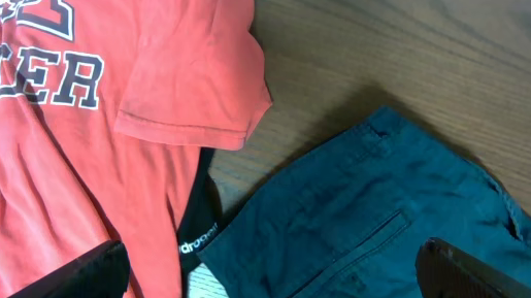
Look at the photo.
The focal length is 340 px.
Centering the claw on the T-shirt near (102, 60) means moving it 15.4 cm to the left and 0.4 cm up.
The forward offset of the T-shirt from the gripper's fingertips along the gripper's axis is 22.7 cm.
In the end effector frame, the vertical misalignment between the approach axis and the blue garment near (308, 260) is 15.2 cm down.
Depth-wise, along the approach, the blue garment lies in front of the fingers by 14.5 cm.
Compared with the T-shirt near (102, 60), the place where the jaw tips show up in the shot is lower.
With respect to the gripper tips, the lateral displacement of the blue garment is 3.1 cm to the right.
